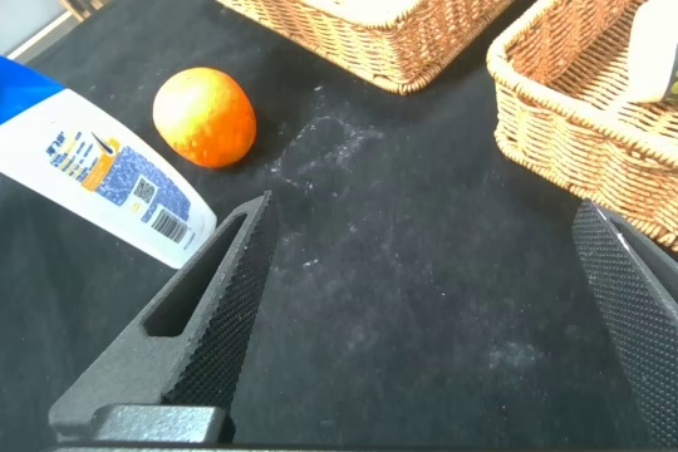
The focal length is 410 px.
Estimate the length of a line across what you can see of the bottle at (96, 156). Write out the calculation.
True size ≈ 6.0 cm
Edges: (68, 208), (117, 121)
Size in the image = √((117 − 68)² + (208 − 121)²) = 100 px
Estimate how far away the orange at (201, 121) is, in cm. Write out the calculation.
True size ≈ 7.0 cm
Edges: (174, 149), (238, 85)
Size in the image = √((238 − 174)² + (149 − 85)²) = 91 px
Distance = focal length × true size / size in the image = 410 × 7.0 / 91 = 31.5 cm
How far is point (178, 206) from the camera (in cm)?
28.4
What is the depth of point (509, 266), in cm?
23.7
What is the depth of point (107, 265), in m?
0.331
